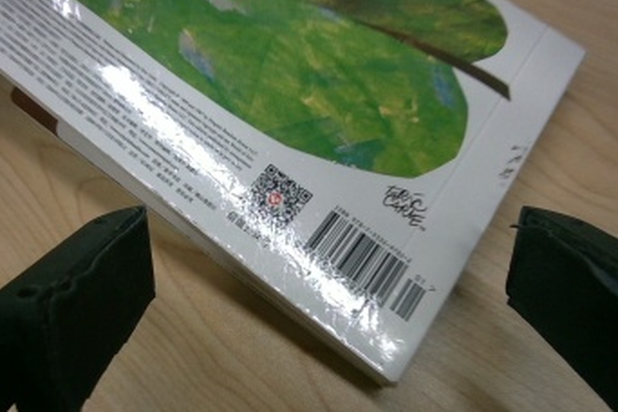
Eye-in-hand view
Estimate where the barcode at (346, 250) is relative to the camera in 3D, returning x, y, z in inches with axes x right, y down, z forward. 0.5, 0.5, 3.9
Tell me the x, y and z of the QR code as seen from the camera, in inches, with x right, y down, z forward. -0.2, 0.0, 4.0
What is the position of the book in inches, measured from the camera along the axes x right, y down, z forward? 0.2, -0.9, 4.4
